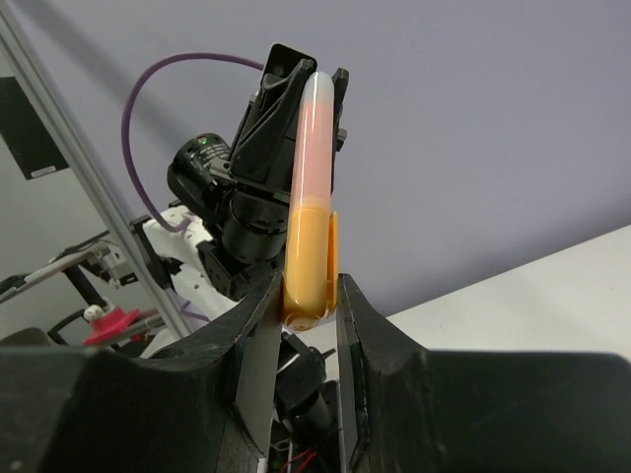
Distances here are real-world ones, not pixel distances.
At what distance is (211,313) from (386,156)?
41.6cm

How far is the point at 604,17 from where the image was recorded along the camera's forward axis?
660mm

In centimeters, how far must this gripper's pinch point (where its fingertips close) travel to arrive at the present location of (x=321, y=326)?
70.0

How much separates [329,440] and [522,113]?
25.10 inches

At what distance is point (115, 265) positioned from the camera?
969 mm

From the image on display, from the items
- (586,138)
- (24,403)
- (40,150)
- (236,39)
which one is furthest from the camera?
(40,150)

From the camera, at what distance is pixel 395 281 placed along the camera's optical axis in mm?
788

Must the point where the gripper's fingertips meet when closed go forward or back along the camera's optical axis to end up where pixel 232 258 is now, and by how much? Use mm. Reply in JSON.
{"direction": "forward", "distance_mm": 208}

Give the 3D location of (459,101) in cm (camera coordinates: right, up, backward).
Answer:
(24.5, 23.9, -69.4)

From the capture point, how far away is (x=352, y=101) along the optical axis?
692 mm

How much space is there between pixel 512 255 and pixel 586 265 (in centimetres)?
14.4

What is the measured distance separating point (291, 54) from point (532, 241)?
25.81 inches

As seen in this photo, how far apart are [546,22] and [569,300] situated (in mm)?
473

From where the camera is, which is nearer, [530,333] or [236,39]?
[530,333]

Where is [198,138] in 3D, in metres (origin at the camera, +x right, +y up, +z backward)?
(-0.112, 0.085, -0.344)

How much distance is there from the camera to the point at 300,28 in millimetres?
656

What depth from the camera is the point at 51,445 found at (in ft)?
0.10

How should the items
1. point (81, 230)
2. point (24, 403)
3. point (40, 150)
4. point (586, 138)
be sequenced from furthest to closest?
point (81, 230), point (40, 150), point (586, 138), point (24, 403)

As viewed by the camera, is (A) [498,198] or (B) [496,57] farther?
(A) [498,198]

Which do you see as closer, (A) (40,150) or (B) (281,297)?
(B) (281,297)

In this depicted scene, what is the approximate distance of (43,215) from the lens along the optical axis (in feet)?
6.08

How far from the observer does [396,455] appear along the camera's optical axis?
0.04 meters

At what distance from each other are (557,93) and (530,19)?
0.14 meters

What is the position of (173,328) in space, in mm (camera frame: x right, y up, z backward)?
(-308, -193, -785)

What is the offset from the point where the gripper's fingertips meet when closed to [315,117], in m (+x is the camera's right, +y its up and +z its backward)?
(0.002, 0.072, -0.026)

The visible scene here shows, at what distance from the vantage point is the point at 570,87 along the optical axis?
27.17 inches

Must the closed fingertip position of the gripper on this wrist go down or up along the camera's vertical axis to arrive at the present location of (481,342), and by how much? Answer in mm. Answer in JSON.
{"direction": "down", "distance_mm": 144}
